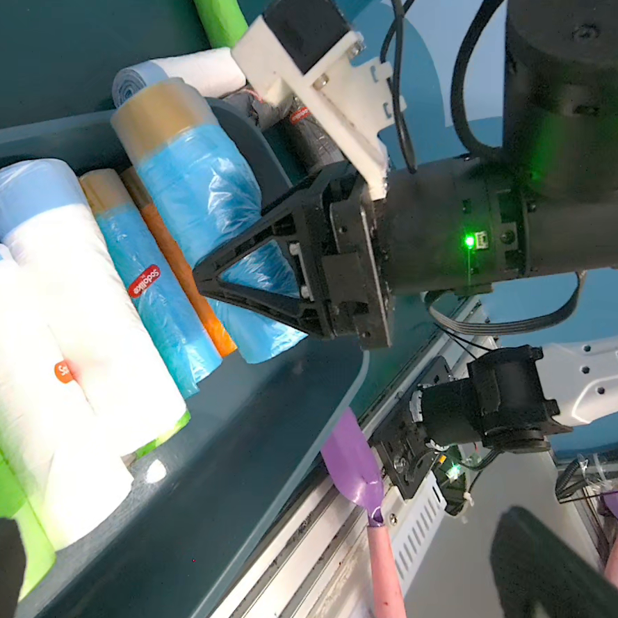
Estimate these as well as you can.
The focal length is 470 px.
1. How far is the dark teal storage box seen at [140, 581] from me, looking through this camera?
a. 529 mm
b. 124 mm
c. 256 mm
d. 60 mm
c
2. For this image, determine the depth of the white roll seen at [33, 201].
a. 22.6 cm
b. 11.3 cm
a
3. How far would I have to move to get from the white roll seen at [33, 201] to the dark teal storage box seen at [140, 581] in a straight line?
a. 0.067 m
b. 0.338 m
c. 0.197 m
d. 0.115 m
c
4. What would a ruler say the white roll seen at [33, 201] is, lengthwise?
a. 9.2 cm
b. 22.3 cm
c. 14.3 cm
c
